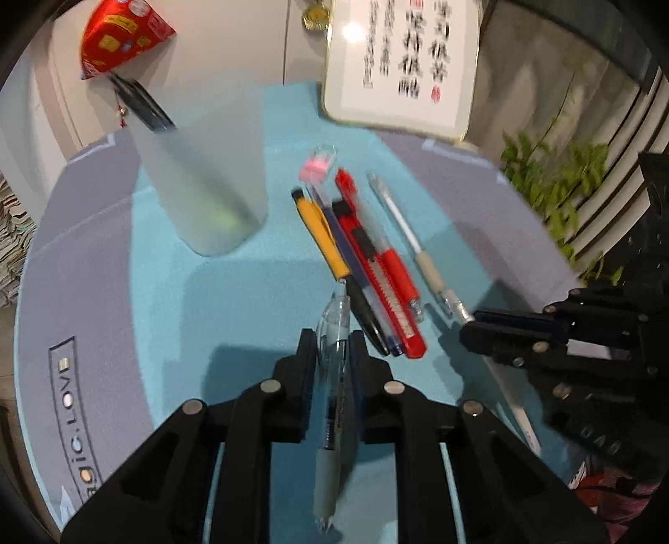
From where this photo was taken, how far away is the surface at 519,109? (in cm) Approx. 47.9cm.
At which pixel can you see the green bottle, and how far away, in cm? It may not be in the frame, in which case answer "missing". missing
What distance separates the surface at 351,53 from the camera? (in cm) Approx. 20.3cm.
At which pixel can you see a frosted cup, and how far away, in cm? It may not be in the frame, in which case answer "missing". 201,176, 10.1cm
